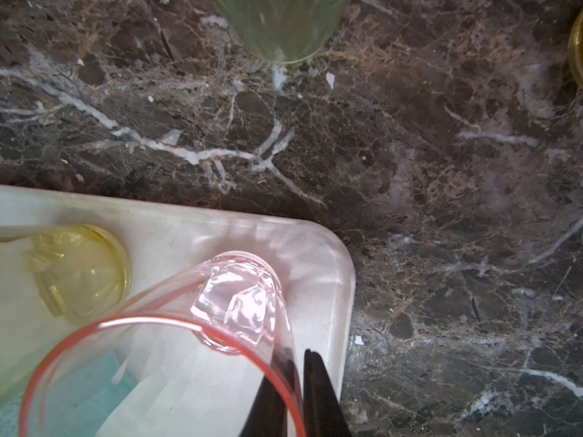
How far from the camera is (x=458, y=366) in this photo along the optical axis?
16.5 centimetres

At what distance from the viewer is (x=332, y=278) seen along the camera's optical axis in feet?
0.507

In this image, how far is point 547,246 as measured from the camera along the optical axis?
0.155 m

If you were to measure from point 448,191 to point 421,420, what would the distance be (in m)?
0.151

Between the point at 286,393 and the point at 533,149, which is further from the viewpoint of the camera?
the point at 533,149

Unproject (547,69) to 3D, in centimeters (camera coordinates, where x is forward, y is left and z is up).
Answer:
(14.5, -14.9, 8.1)

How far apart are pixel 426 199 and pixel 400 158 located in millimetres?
29

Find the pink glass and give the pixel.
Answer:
(235,299)

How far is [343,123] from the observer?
15.2cm

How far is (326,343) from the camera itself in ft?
0.530

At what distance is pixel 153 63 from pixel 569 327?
0.311 m

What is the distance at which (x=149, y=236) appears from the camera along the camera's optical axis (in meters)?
0.158

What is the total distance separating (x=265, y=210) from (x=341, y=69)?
9.2 centimetres

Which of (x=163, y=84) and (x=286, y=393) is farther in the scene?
(x=163, y=84)

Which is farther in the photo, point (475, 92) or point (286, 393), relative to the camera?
point (475, 92)

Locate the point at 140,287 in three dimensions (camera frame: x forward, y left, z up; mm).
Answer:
(163, 101, -43)

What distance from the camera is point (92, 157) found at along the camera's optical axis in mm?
159

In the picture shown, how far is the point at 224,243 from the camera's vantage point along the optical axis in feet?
0.513
